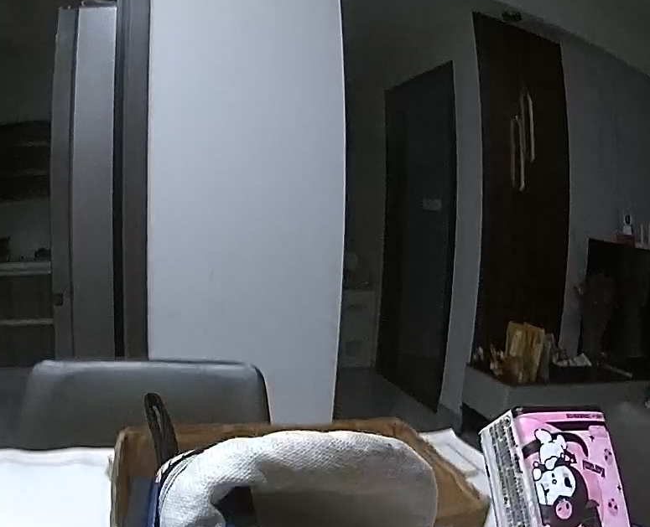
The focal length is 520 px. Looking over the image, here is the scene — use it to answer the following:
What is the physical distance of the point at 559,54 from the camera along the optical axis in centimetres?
278.1

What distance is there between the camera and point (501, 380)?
2363 mm

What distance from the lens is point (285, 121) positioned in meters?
1.50

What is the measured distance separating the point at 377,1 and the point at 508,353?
2.01 metres

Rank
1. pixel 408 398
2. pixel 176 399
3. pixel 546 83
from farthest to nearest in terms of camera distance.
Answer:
pixel 408 398
pixel 546 83
pixel 176 399

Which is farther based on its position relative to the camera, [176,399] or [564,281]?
[564,281]

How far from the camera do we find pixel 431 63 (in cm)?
307.5

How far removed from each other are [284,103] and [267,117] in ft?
0.23

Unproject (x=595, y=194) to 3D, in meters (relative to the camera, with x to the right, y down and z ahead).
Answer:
(1.706, -0.491, 2.902)

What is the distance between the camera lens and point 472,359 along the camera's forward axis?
2677 mm

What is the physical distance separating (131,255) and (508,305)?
2.06 m

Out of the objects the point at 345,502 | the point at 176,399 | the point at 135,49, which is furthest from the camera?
the point at 135,49

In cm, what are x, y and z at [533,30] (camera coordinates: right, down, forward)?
(131.4, -141.1, 269.7)

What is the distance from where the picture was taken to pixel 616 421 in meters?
0.60

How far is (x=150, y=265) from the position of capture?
54.89 inches

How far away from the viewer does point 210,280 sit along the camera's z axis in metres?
1.45

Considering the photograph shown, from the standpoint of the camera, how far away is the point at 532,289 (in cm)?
276.0

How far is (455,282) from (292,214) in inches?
64.73

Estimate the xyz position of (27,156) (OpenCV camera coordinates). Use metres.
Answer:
(-1.951, -0.815, 3.050)

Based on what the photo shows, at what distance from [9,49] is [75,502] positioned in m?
3.53

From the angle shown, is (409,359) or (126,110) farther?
(409,359)

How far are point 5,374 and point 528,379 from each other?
10.068 ft

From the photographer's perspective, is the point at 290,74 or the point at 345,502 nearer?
the point at 345,502
